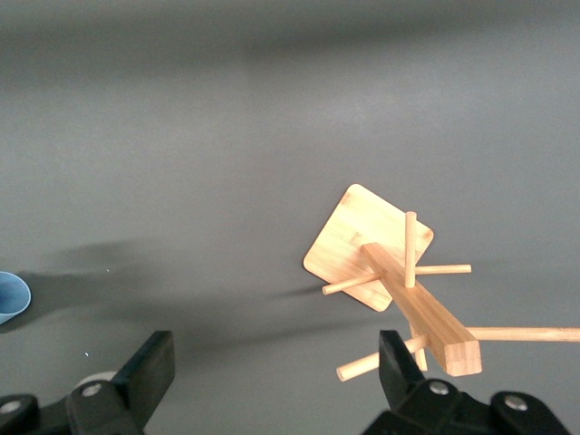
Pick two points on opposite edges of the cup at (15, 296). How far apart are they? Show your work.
Physical size: about 6.7 cm
Edges: (15, 275), (15, 315)
Size in the image = 315 - 275 = 40 px
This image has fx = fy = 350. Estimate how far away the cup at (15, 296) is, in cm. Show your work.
Distance from the camera = focal length * physical size / size in the image = 350 * 6.7 / 40 = 58.6 cm
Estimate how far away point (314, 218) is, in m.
0.57
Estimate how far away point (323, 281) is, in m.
0.58
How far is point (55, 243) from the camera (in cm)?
58.0
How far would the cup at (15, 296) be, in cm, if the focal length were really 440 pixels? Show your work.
Distance from the camera = focal length * physical size / size in the image = 440 * 6.7 / 40 = 73.7 cm
